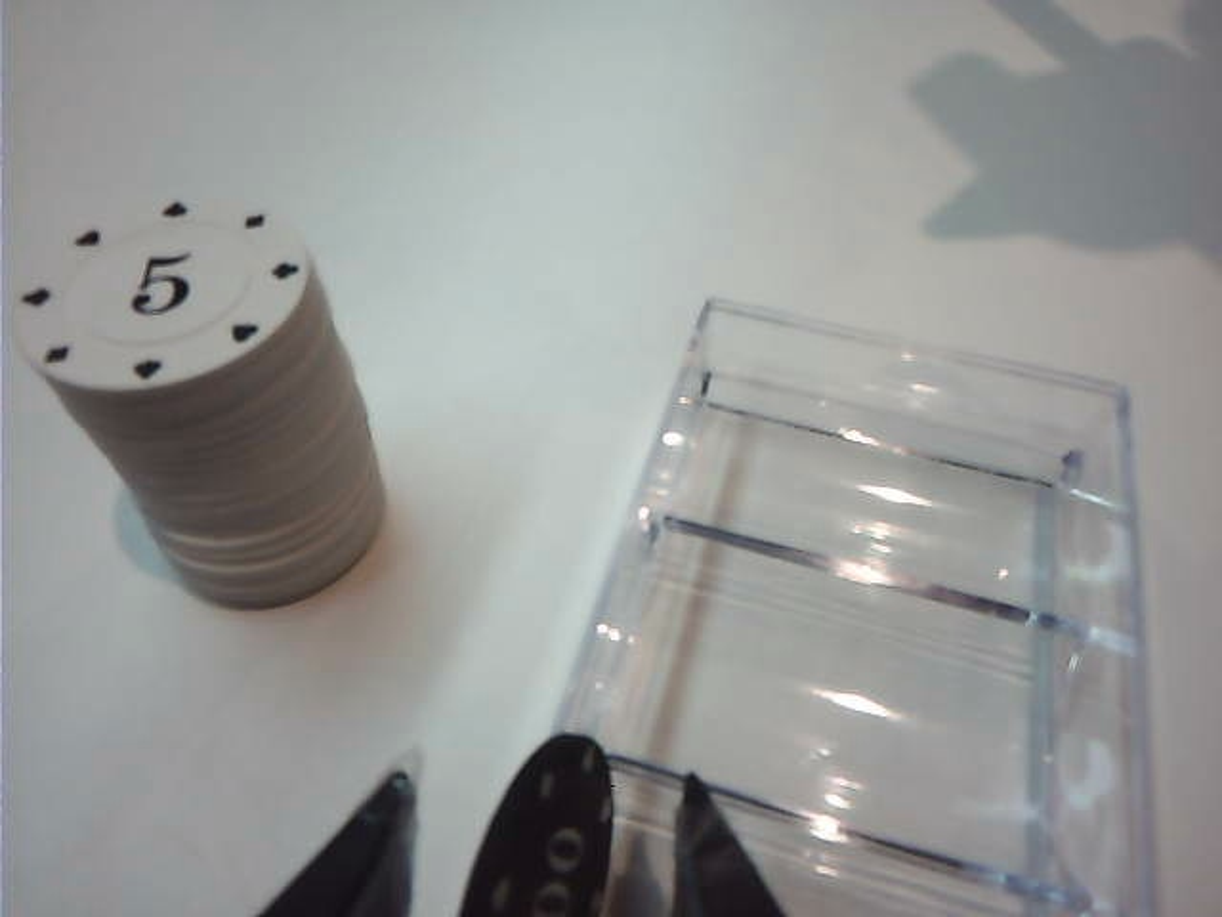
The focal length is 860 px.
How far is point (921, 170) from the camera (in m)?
0.225
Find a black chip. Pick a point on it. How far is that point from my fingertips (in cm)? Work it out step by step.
Where the fingertips would meet: at (542, 808), depth ~ 9.5 cm
Black chip: at (548, 849), depth ~ 9.7 cm
Ahead = object depth - fingertip depth = 9.7 - 9.5 = 0.2 cm
Right of the fingertips ~ 0.1 cm
Down from the fingertips ~ 0.5 cm
Distance = sqrt(ahead**2 + right**2 + down**2) = sqrt(0.2**2 + 0.1**2 + 0.5**2) = 0.5 cm
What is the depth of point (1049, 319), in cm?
19.4
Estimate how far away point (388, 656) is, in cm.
14.5
